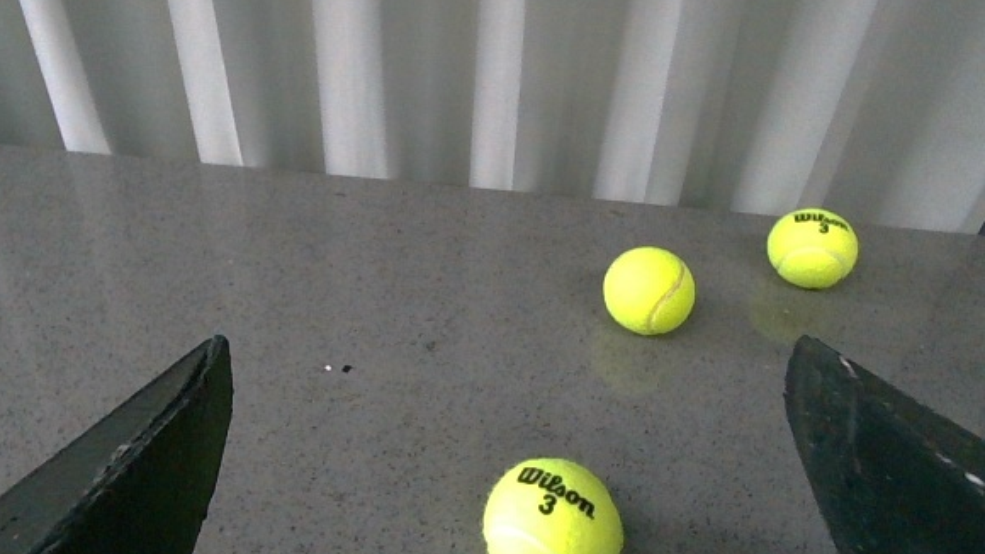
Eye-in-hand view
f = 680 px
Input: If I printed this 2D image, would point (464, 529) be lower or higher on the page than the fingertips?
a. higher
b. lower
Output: b
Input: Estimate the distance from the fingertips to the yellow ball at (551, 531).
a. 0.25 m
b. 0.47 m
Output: a
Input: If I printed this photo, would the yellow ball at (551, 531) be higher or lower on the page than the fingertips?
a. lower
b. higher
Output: a
